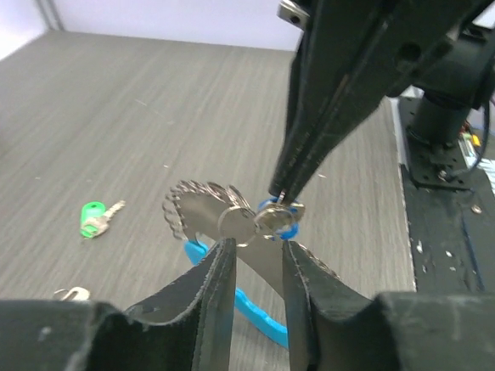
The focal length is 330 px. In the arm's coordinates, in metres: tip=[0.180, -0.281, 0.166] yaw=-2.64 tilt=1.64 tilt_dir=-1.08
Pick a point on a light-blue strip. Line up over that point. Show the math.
Light-blue strip: pixel (249, 307)
Going straight down, the gripper lands at: (266, 363)
Gap right in the picture ≈ -0.012 m
Gap up in the picture ≈ 0.034 m
Picture right, in the arm's axes = (cos(yaw), sin(yaw)) = (cos(-2.64), sin(-2.64)) = (-0.877, -0.481)
Picture up, in the arm's axes = (-sin(yaw), cos(yaw)) = (0.481, -0.877)
Move = gap right * picture right + gap up * picture up = -0.012 * (-0.877, -0.481) + 0.034 * (0.481, -0.877) = (0.027, -0.024) m
Target = tip + move = (0.180, -0.281) + (0.027, -0.024) = (0.207, -0.305) m
Length of the move = sqrt(0.027^2 + (-0.024)^2) = 0.036 m
Already lined up (within 0.02 m)? 0.036 >= 0.02, so no
